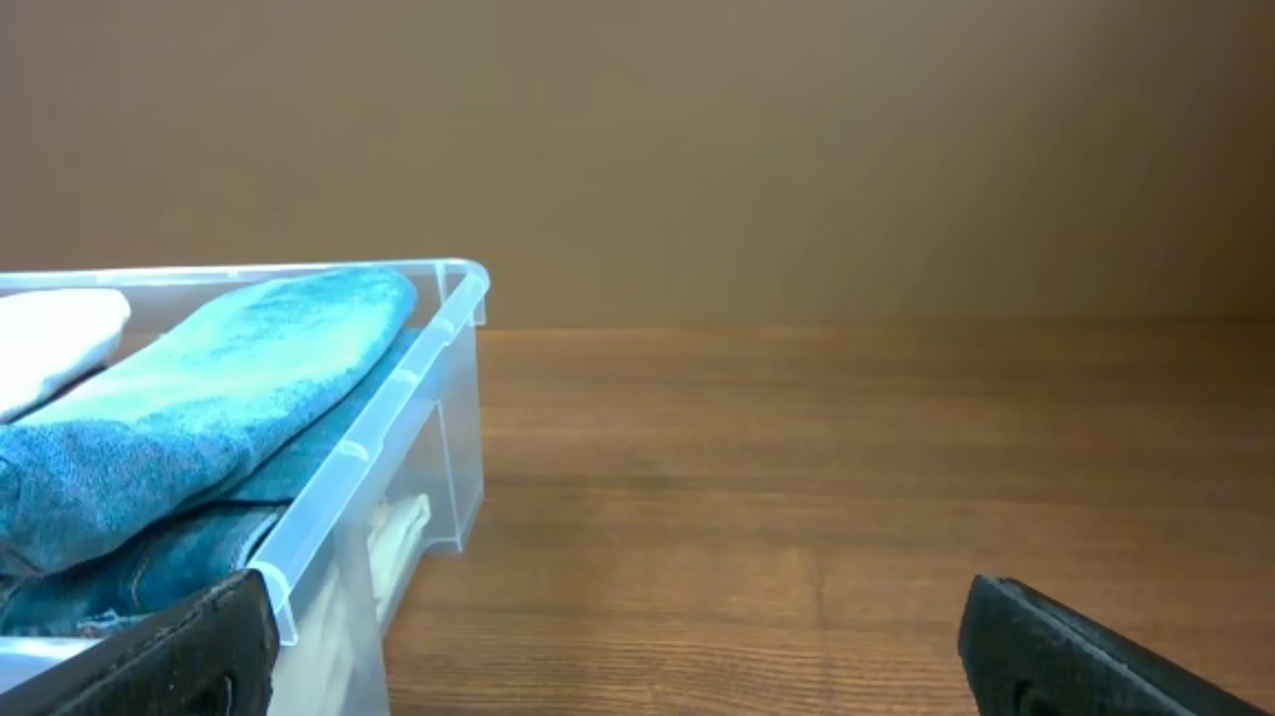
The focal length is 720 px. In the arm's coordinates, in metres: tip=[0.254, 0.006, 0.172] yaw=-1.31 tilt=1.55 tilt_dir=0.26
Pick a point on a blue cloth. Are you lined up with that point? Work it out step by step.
Blue cloth: at (58, 481)
Spot straight below the gripper: below the picture
Offset right in the picture ≈ -0.158 m
Offset up in the picture ≈ 0.084 m
Picture right, in the arm's axes = (cos(yaw), sin(yaw)) = (cos(-1.31), sin(-1.31)) = (0.258, -0.966)
Picture up, in the arm's axes = (-sin(yaw), cos(yaw)) = (0.966, 0.258)
Move = offset right × picture right + offset up × picture up = -0.158 × (0.258, -0.966) + 0.084 × (0.966, 0.258) = (0.040, 0.174) m
New position = tip + move = (0.254, 0.006) + (0.040, 0.174) = (0.294, 0.180) m
Distance to move = √(0.040² + 0.174²) = 0.179 m
Lined up (within 0.02 m)? 0.179 ≥ 0.02, so no
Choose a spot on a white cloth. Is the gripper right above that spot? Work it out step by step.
White cloth: at (23, 340)
Spot straight below the gripper: below the picture
Offset right in the picture ≈ -0.319 m
Offset up in the picture ≈ 0.254 m
Picture right, in the arm's axes = (cos(yaw), sin(yaw)) = (cos(-1.31), sin(-1.31)) = (0.258, -0.966)
Picture up, in the arm's axes = (-sin(yaw), cos(yaw)) = (0.966, 0.258)
Move = offset right × picture right + offset up × picture up = -0.319 × (0.258, -0.966) + 0.254 × (0.966, 0.258) = (0.163, 0.374) m
New position = tip + move = (0.254, 0.006) + (0.163, 0.374) = (0.417, 0.380) m
Distance to move = √(0.163² + 0.374²) = 0.408 m
Lined up (within 0.02 m)? 0.408 ≥ 0.02, so no
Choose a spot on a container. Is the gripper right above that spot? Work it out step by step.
Container: at (322, 587)
Spot straight below the gripper: below the picture
Offset right in the picture ≈ -0.101 m
Offset up in the picture ≈ 0.094 m
Picture right, in the arm's axes = (cos(yaw), sin(yaw)) = (cos(-1.31), sin(-1.31)) = (0.258, -0.966)
Picture up, in the arm's axes = (-sin(yaw), cos(yaw)) = (0.966, 0.258)
Move = offset right × picture right + offset up × picture up = -0.101 × (0.258, -0.966) + 0.094 × (0.966, 0.258) = (0.065, 0.122) m
New position = tip + move = (0.254, 0.006) + (0.065, 0.122) = (0.319, 0.128) m
Distance to move = √(0.065² + 0.122²) = 0.138 m
Lined up (within 0.02 m)? 0.138 ≥ 0.02, so no
